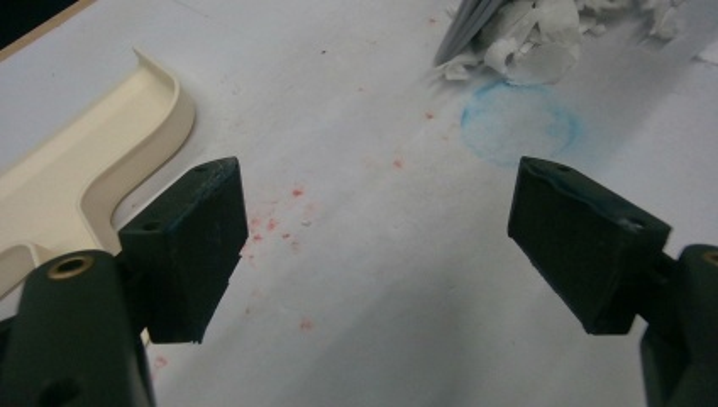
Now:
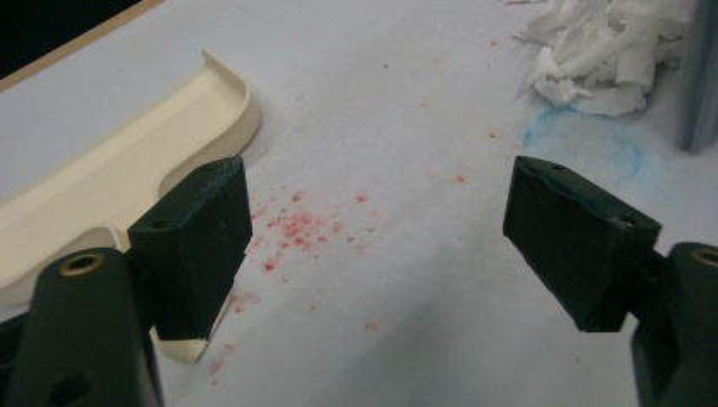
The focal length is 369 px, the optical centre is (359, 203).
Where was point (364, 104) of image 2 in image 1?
[301, 93]
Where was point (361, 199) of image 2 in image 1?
[297, 193]
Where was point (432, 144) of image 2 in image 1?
[369, 130]
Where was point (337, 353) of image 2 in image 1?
[272, 357]
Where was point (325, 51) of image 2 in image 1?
[263, 41]
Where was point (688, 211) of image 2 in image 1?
[621, 179]
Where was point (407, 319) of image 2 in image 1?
[342, 315]
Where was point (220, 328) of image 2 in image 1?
hidden
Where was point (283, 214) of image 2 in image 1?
hidden
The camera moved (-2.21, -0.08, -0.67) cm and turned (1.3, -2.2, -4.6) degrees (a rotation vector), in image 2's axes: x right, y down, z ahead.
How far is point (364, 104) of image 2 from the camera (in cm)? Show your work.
Same point in image 1: (301, 93)
Lens distortion: small
Without the rotation = (301, 93) rotated by (-1.3, 2.2, 4.6) degrees = (324, 99)
Disparity in x = 324 - 364 = -40 px
Pixels from centre = 324 - 359 = -35 px
Depth = (focal length * move right - pixels from centre * move ahead) / disparity = (369 * (-2.21) - (-35) * (-0.67)) / (-40) = (-815.49 - 23.45) / (-40) = -838.94 / (-40) = 21.0 cm
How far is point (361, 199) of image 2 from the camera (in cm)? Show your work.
Same point in image 1: (297, 193)
Lens distortion: small
Without the rotation = (297, 193) rotated by (-1.3, 2.2, 4.6) degrees = (312, 197)
Disparity in x = 312 - 361 = -49 px
Pixels from centre = 312 - 359 = -47 px
Depth = (focal length * move right - pixels from centre * move ahead) / disparity = (369 * (-2.21) - (-47) * (-0.67)) / (-49) = (-815.49 - 31.49) / (-49) = -846.98 / (-49) = 17.3 cm
